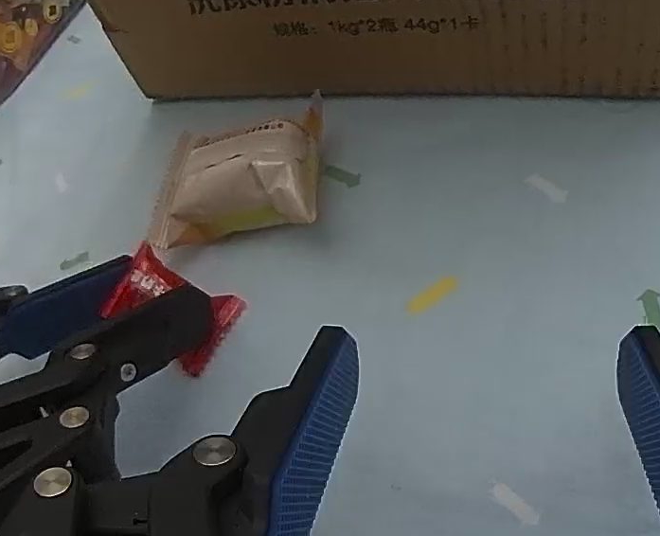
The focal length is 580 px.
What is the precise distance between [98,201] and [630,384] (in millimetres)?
207

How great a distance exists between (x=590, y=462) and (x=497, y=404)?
0.028m

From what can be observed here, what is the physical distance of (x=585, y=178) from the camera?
16.5 cm

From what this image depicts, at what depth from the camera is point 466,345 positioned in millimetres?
153

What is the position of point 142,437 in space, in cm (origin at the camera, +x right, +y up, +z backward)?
(-6.0, -5.3, -17.1)

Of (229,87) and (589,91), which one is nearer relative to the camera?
(589,91)

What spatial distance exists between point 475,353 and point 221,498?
0.091m

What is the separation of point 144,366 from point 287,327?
0.045m

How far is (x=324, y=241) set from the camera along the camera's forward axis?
18.5 cm

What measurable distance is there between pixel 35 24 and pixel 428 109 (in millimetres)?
264

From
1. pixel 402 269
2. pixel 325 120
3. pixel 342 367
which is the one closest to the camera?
pixel 342 367

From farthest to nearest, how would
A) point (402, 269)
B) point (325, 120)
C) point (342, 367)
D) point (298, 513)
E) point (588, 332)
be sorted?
point (325, 120) → point (402, 269) → point (588, 332) → point (342, 367) → point (298, 513)

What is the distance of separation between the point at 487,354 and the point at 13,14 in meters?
0.324

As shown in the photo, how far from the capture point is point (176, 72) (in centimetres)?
22.5

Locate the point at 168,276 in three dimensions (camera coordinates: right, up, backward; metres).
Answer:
(-0.052, -0.004, -0.182)

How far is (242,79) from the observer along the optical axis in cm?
21.8

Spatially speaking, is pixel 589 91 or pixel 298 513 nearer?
pixel 298 513

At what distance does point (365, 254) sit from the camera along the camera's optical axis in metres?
0.177

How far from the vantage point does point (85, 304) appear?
0.173m

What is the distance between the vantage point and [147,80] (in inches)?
9.27

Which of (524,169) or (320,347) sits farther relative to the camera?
(524,169)

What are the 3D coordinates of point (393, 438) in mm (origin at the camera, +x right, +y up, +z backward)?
(15, -45, -148)

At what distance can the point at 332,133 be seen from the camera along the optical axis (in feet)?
0.679
